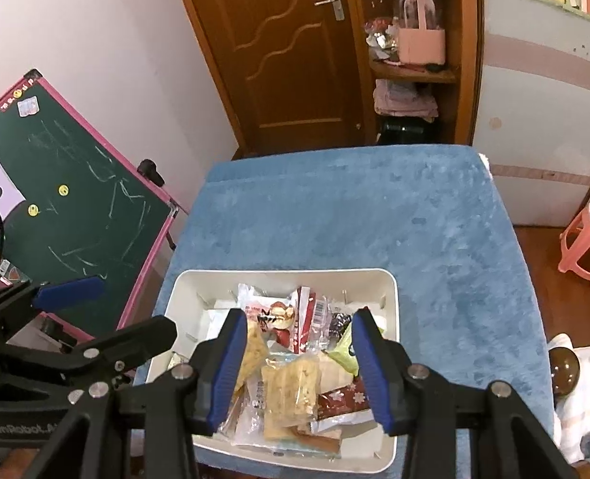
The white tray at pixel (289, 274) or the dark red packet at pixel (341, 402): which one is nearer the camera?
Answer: Should be the dark red packet.
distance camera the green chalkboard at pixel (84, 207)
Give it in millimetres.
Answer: I'd say 633 millimetres.
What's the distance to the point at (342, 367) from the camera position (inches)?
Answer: It's 13.6 inches away.
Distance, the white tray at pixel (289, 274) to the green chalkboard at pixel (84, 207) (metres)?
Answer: 0.625 metres
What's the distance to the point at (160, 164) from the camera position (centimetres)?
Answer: Looks like 122.1 centimetres.
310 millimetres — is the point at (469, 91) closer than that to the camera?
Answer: No.
